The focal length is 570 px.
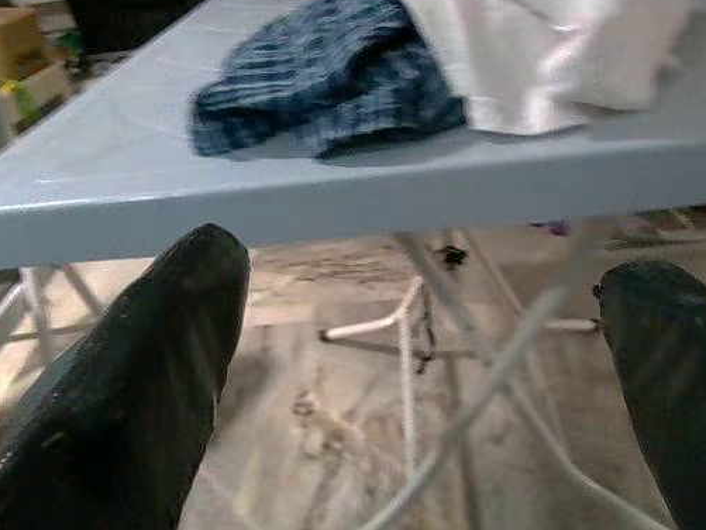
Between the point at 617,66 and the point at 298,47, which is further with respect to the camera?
the point at 298,47

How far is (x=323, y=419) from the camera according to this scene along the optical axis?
112.7 centimetres

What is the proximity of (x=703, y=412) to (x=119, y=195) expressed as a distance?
0.34 meters

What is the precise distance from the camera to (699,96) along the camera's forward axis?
338mm

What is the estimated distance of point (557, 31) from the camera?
1.028 ft

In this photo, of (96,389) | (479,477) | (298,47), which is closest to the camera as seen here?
(96,389)

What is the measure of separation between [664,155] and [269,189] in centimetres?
21.1

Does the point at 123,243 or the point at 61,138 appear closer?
the point at 123,243

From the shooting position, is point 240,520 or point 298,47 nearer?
point 298,47

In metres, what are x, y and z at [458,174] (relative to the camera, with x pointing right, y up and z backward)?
(0.056, 0.048, -0.300)

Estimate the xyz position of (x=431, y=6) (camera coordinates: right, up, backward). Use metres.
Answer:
(0.044, 0.146, -0.319)

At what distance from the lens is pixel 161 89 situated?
51.5 cm

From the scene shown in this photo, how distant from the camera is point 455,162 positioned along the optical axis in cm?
30.1

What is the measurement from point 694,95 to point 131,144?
1.224 feet

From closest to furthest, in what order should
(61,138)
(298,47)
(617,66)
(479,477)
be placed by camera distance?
(617,66) → (298,47) → (61,138) → (479,477)

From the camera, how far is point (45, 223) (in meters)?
0.34

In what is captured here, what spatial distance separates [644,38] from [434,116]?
0.387 feet

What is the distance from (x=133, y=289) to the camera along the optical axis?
0.259ft

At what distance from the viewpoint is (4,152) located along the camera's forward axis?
17.35 inches

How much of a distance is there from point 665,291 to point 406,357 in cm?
98.1

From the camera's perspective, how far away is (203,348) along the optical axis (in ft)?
0.27

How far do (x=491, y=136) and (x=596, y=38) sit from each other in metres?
0.07

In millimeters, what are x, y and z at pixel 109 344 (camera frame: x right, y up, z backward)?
(-28, -9, -67)
